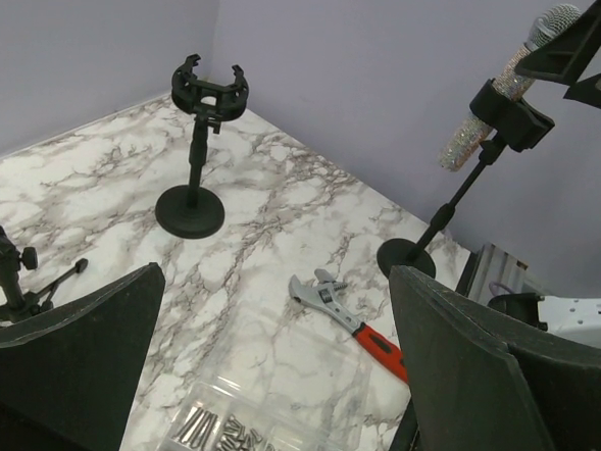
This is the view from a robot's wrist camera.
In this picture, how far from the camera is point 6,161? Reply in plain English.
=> Roughly 61.2 cm.
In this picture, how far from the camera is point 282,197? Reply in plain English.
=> Roughly 74.5 cm.
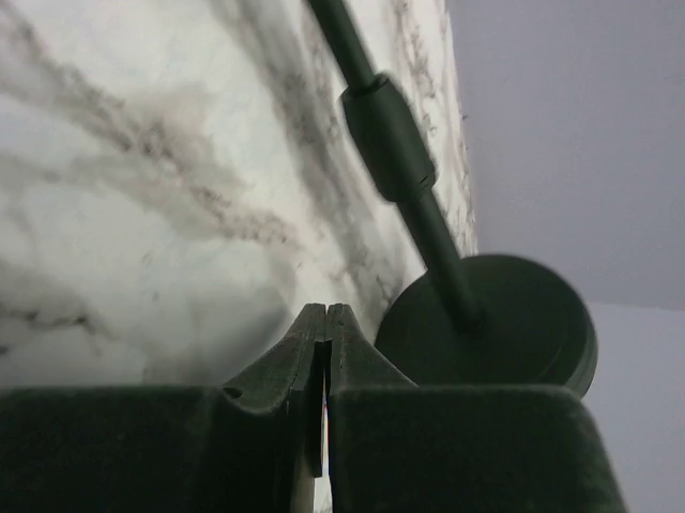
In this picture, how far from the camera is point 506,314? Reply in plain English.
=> Roughly 20.3 cm.
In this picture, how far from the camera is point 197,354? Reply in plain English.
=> Roughly 12.3 cm.
